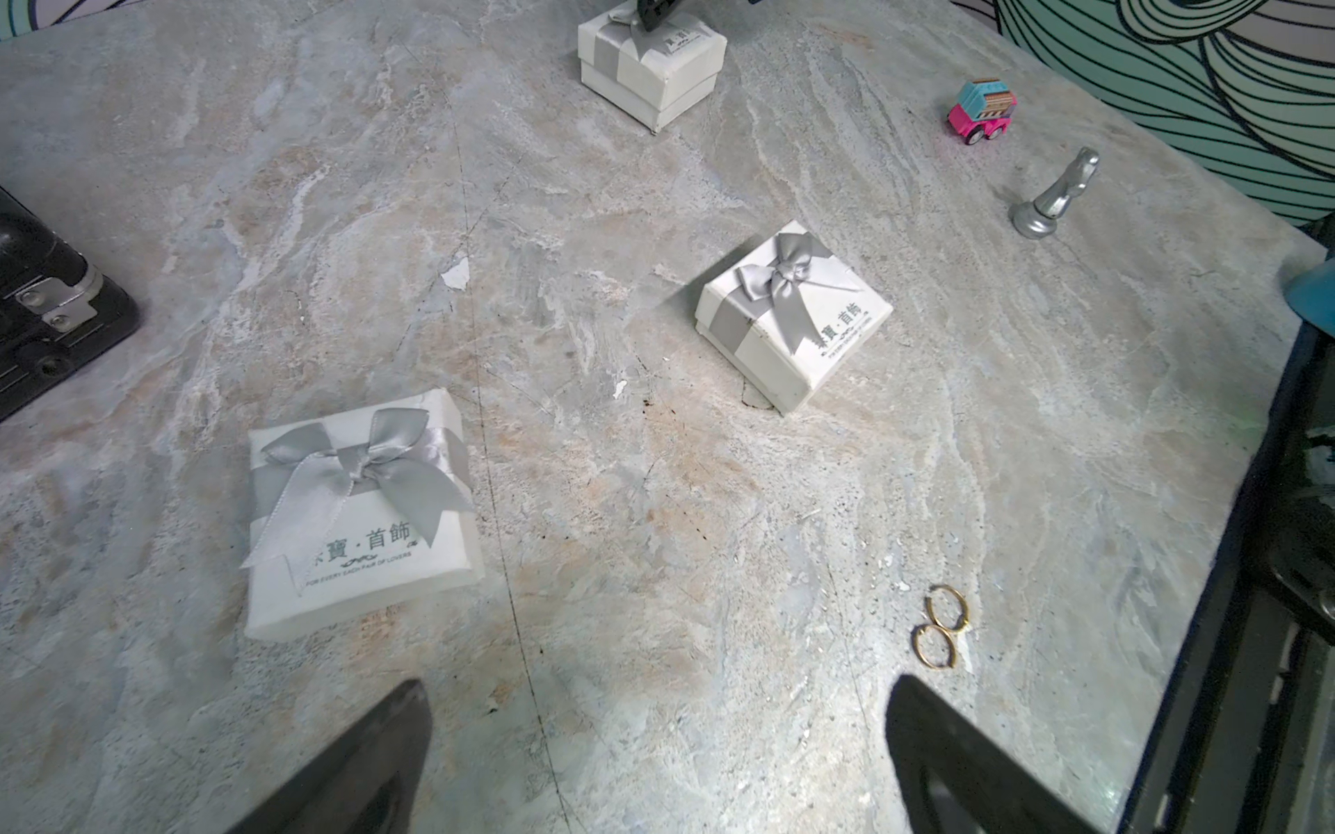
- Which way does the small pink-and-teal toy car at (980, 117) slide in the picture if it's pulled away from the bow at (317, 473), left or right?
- Right.
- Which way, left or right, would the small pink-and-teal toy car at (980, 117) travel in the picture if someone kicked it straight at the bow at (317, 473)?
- Left.
